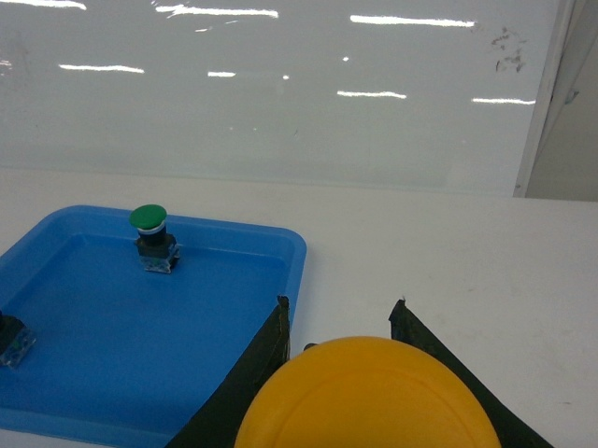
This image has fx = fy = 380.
pixel (48, 195) range from camera: 56.0 cm
depth separation pixel (201, 412) to pixel (320, 105): 49.8 cm
measured depth of pixel (183, 160): 61.4 cm
pixel (509, 380) distance from viewpoint: 35.6 cm
pixel (25, 321) observed depth: 37.9 cm
